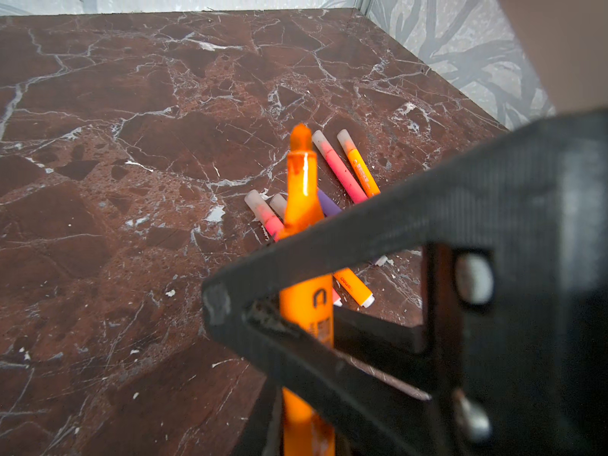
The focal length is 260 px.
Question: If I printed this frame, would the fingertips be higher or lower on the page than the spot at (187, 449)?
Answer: Higher.

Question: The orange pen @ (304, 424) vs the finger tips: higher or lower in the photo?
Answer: Lower.

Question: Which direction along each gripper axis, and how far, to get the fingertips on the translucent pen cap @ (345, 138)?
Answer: 51 mm to the right; 33 mm up; 291 mm forward.

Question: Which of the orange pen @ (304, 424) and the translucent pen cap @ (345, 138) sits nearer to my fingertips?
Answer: The orange pen.

